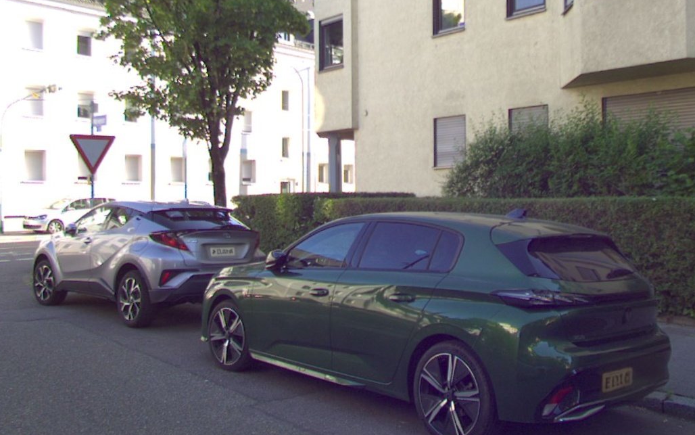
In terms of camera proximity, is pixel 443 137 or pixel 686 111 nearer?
pixel 686 111

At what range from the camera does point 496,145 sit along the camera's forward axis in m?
10.8

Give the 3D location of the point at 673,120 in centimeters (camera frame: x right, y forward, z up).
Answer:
(446, 903, 128)

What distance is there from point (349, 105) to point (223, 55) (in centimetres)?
480

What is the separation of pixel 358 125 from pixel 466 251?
11.8m

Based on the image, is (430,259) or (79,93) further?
(79,93)

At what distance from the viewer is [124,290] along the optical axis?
835cm

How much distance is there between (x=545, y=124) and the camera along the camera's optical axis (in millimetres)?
11953

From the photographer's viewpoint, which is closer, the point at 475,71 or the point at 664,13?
the point at 664,13

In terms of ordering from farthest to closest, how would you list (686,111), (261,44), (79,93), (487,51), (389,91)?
(79,93) > (261,44) > (389,91) > (487,51) > (686,111)

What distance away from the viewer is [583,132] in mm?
11458

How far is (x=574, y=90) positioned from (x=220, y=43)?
11362mm

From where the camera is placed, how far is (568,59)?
36.7ft

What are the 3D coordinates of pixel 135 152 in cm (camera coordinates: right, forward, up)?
(-1124, 3602, 337)

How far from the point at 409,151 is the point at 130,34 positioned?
8.00m

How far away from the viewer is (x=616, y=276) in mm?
4123

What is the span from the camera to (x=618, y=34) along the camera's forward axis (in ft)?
32.3

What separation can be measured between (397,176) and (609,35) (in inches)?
236

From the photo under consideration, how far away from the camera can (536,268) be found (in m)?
4.08

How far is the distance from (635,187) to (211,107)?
12.9 m

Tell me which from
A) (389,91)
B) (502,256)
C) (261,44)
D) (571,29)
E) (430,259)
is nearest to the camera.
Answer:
(502,256)

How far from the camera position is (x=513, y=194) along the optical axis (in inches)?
423

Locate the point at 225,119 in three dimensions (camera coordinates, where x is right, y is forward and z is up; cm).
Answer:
(-355, 1968, 280)
